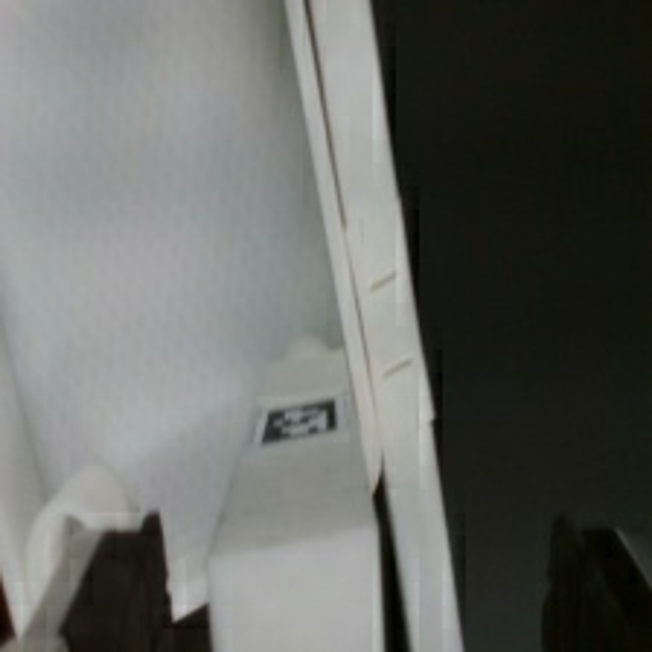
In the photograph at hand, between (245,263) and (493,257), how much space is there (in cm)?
11.0

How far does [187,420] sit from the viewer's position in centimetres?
20.5

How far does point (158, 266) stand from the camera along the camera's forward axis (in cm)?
19.9

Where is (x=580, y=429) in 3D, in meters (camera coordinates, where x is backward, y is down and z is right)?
(-0.214, 0.028, 0.116)

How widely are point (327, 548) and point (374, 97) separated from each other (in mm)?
116

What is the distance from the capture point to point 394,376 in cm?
18.2

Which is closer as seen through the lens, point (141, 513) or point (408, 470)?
point (408, 470)

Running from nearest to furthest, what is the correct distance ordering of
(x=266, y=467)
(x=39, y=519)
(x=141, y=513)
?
(x=266, y=467), (x=39, y=519), (x=141, y=513)

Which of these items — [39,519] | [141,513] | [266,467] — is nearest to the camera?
[266,467]

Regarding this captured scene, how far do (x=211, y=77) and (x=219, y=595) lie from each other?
0.472 feet

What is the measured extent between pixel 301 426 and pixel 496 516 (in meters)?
0.131

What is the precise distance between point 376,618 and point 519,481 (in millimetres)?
156

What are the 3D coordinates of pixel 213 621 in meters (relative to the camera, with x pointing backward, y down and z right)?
(-0.081, 0.030, -0.020)

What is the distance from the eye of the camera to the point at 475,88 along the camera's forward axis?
0.653ft

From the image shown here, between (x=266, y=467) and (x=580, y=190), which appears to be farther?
(x=580, y=190)

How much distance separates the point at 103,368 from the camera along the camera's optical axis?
7.94 inches

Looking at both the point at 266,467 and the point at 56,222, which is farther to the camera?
the point at 56,222

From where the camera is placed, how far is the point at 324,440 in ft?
0.375

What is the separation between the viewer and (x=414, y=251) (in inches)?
8.03

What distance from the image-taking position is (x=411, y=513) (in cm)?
18.7

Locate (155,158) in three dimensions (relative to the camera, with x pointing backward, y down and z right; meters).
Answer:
(-0.195, -0.039, -0.074)

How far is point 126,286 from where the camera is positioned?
199 mm

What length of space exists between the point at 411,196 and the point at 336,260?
0.148ft
